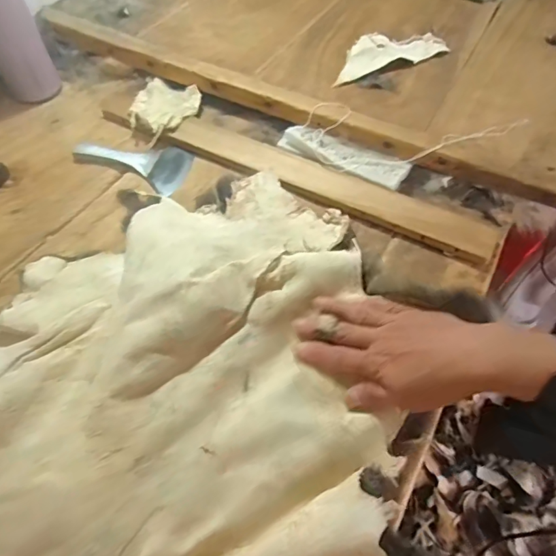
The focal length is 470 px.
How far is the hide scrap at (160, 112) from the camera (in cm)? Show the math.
Endpoints: (131, 128), (193, 85)
Actual size ≈ 9.5 cm
Size in pixels = √((193 - 131)² + (128 - 85)²) = 75 px
Distance = focal length × actual size / size in pixels = 470 × 9.5 / 75 = 59.5 cm
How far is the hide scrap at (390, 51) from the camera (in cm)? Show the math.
Endpoints: (333, 84), (449, 50)
Actual size ≈ 15.9 cm
Size in pixels = √((449 - 333)² + (84 - 50)²) = 121 px
Distance = focal length × actual size / size in pixels = 470 × 15.9 / 121 = 61.8 cm
